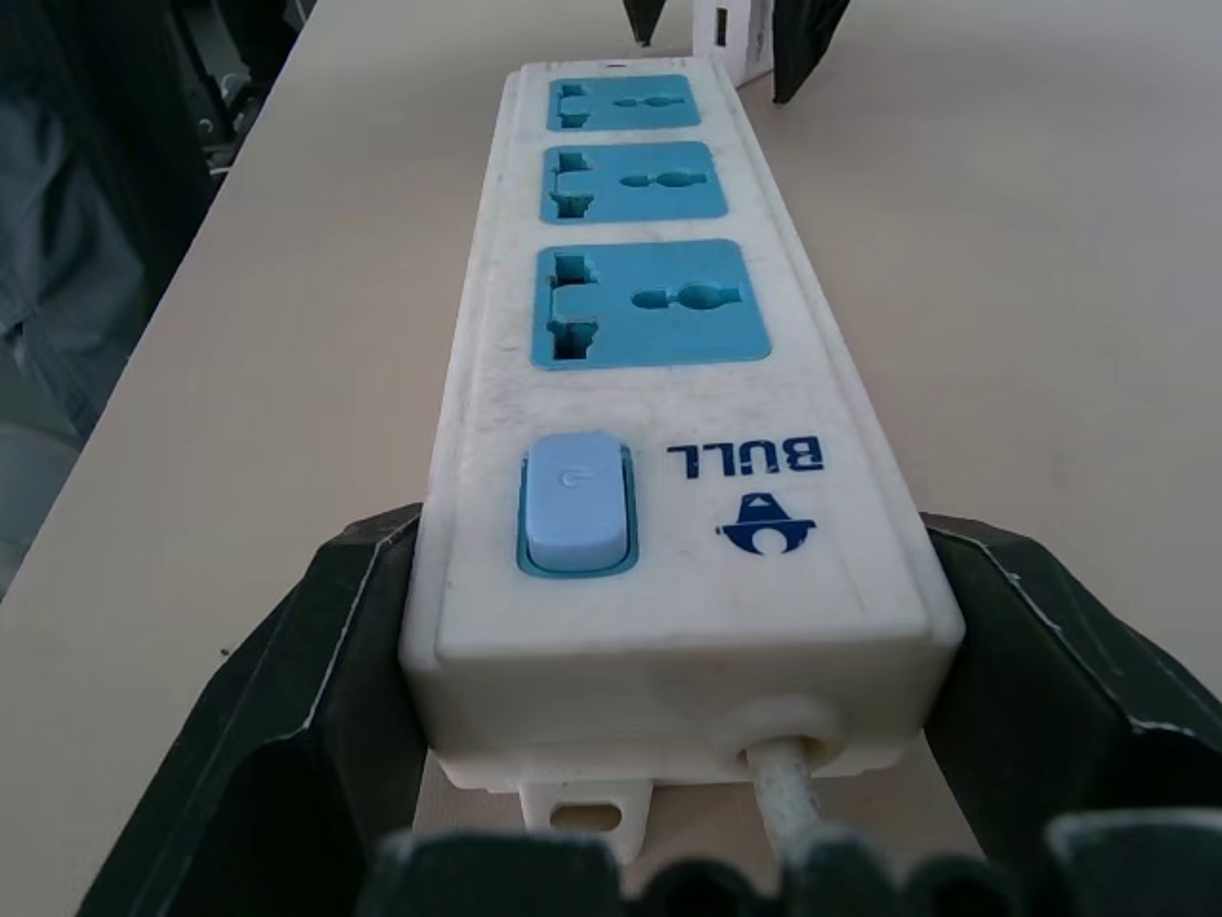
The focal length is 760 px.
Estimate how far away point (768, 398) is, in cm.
9.3
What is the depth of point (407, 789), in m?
0.07
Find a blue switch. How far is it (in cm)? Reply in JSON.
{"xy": [575, 501], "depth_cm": 7.8}
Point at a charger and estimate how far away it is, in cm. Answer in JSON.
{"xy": [730, 29], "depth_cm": 25.6}
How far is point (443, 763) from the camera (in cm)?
8.0
